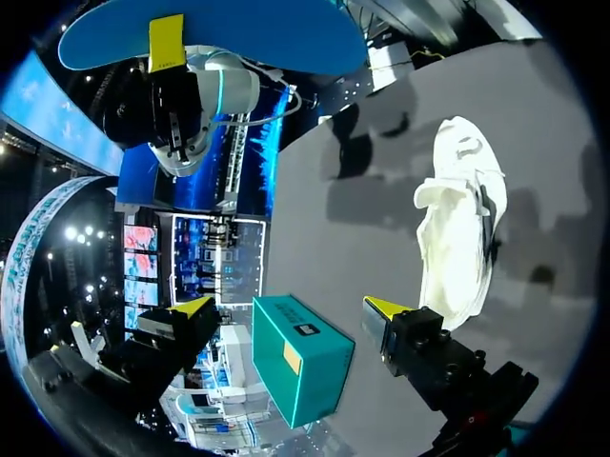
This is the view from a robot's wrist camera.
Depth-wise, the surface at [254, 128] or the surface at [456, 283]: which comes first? surface at [456, 283]
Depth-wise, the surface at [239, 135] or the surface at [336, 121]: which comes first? surface at [336, 121]
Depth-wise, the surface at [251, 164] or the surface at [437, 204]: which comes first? surface at [437, 204]
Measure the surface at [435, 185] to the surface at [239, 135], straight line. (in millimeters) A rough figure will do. 2614
